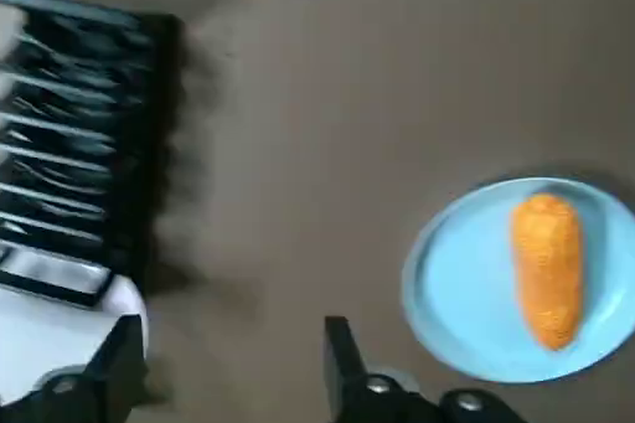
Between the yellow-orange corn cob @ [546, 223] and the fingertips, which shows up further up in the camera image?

the yellow-orange corn cob @ [546, 223]

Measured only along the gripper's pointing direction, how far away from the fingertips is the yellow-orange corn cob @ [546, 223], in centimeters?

19

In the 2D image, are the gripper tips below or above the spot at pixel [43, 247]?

below

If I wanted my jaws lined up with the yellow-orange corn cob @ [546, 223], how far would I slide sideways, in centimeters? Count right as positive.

+21

